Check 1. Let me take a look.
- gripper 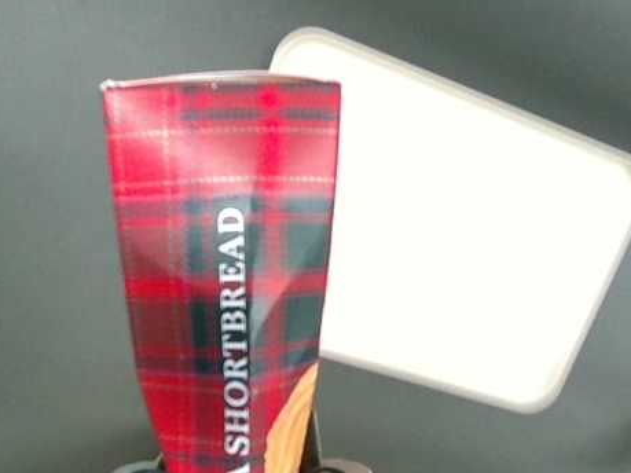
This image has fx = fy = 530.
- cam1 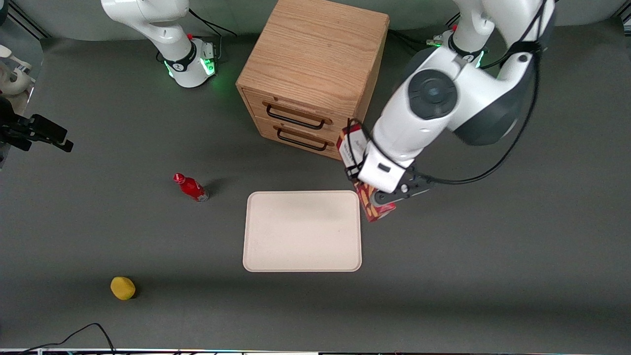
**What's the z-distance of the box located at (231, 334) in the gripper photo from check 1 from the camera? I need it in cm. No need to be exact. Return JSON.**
{"estimate_cm": 9}

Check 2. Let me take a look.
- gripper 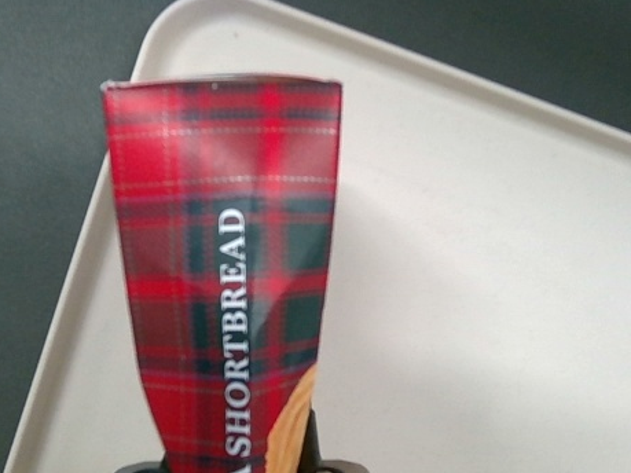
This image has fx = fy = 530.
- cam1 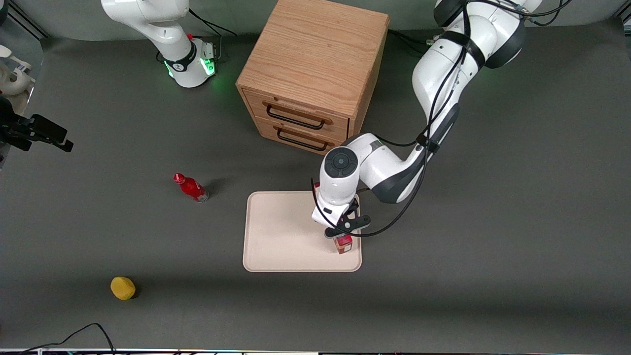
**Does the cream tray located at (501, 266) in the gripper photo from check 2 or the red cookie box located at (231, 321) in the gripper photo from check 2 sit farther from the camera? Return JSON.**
{"estimate": "cream tray"}

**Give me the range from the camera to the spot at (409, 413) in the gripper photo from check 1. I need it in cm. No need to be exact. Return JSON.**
{"estimate_cm": 52}

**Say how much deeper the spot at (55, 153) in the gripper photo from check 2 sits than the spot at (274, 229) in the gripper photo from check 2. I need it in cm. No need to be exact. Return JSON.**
{"estimate_cm": 13}

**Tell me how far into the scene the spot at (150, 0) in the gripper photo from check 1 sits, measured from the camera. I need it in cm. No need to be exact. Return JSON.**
{"estimate_cm": 42}

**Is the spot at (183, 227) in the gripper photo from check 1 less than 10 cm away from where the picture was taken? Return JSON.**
{"estimate": true}

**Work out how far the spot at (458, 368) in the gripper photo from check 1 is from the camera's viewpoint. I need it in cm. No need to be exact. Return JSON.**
{"estimate_cm": 53}

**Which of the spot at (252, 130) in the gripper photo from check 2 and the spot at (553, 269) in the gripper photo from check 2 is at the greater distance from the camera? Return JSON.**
{"estimate": "spot at (553, 269) in the gripper photo from check 2"}

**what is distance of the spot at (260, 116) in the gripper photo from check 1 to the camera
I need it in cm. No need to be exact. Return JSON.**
{"estimate_cm": 9}

